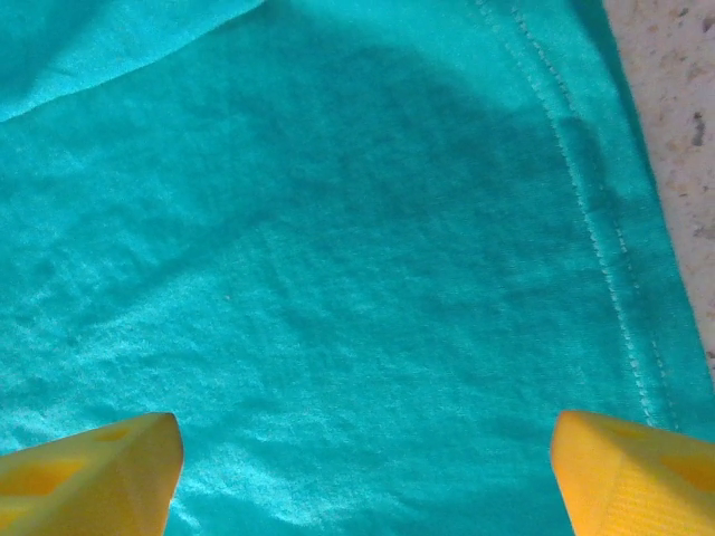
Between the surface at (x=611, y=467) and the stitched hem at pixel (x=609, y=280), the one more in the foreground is the surface at (x=611, y=467).
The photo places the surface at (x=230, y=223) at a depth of 15.1 centimeters.
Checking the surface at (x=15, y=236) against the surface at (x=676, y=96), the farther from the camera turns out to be the surface at (x=15, y=236).
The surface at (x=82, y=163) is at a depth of 16.8 centimeters.
